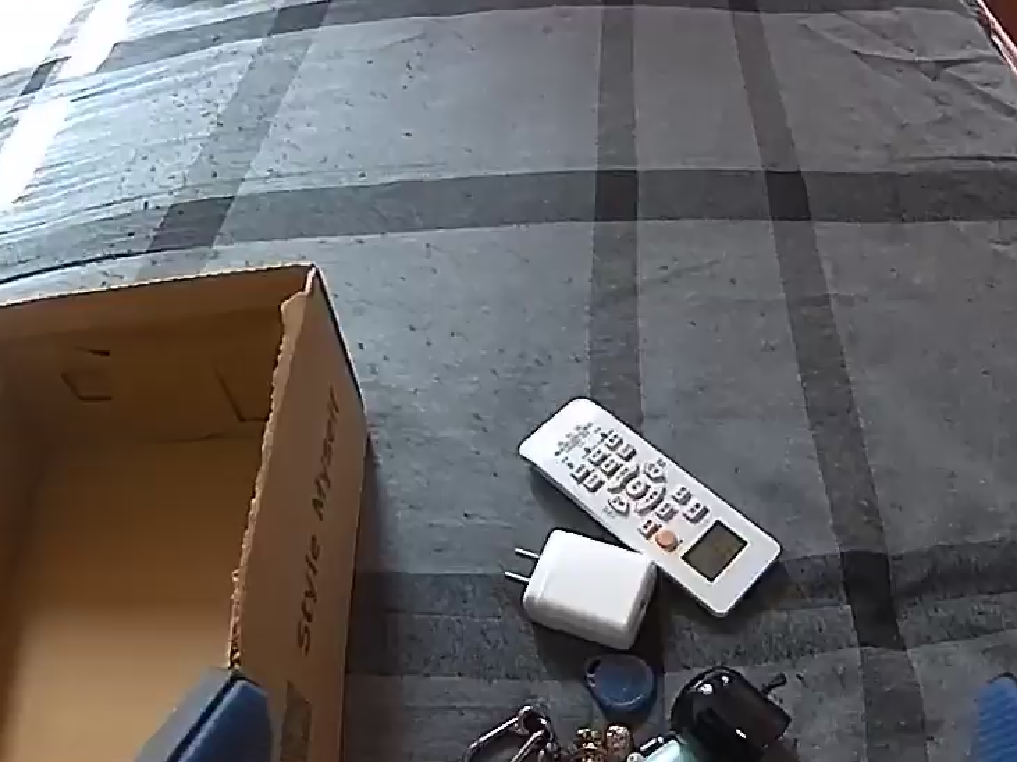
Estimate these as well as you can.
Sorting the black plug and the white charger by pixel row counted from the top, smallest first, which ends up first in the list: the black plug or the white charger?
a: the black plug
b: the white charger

b

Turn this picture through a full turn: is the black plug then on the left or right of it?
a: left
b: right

b

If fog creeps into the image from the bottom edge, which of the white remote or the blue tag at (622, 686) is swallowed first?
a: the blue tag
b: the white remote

a

